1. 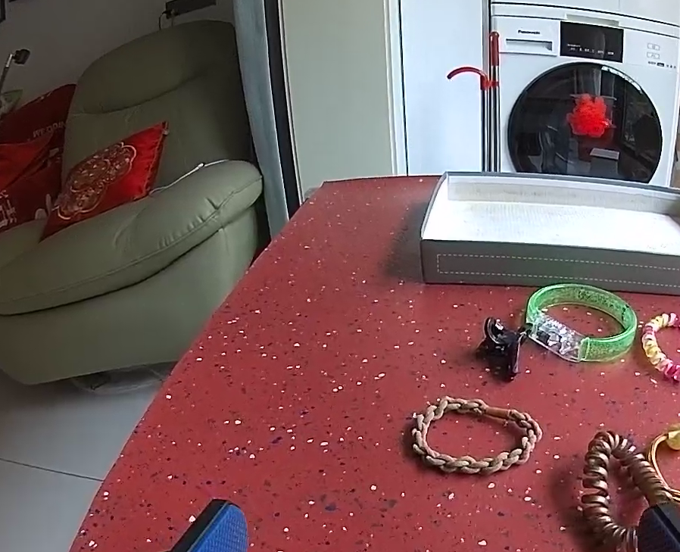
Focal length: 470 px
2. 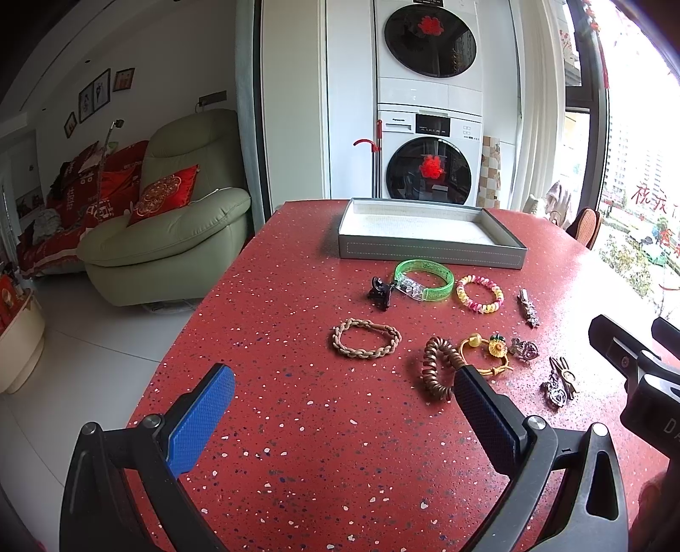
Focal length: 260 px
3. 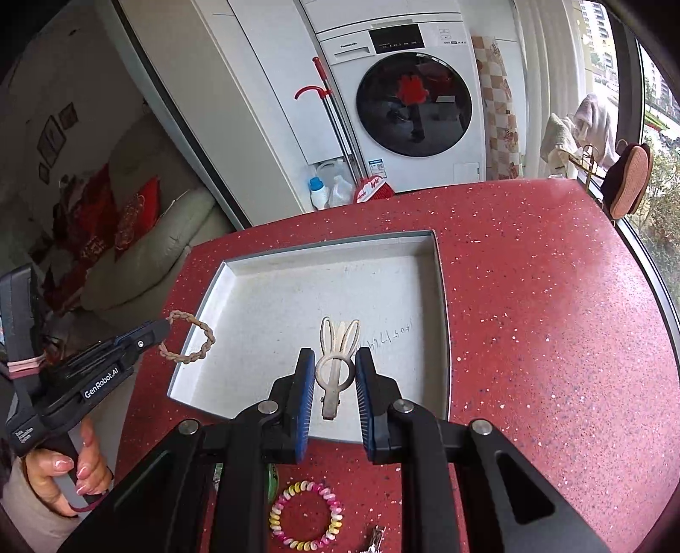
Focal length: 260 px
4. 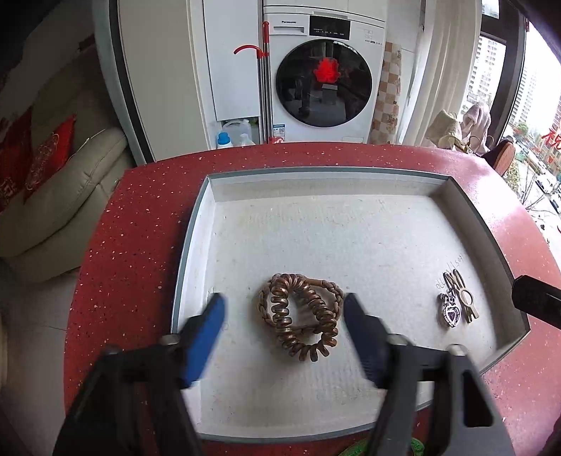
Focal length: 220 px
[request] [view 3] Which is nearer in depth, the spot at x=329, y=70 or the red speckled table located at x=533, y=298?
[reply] The red speckled table located at x=533, y=298, I think.
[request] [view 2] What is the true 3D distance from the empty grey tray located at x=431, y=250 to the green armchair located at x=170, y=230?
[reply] Roughly 38.6 inches.
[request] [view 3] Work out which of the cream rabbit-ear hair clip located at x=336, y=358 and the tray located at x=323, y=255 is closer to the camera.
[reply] I'd say the cream rabbit-ear hair clip.
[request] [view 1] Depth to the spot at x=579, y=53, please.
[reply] It's roughly 44.7 inches from the lens.
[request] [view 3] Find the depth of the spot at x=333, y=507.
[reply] 5.8 inches or so.
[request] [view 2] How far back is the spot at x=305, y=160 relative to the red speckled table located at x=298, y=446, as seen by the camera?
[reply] Just about 34.7 inches.
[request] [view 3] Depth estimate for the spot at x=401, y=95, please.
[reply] Maybe 33.9 inches.
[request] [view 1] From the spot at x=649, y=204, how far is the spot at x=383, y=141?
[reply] 30.0 inches
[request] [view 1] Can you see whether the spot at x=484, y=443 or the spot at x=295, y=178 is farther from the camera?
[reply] the spot at x=295, y=178
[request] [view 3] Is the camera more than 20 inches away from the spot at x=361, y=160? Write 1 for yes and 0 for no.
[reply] 1
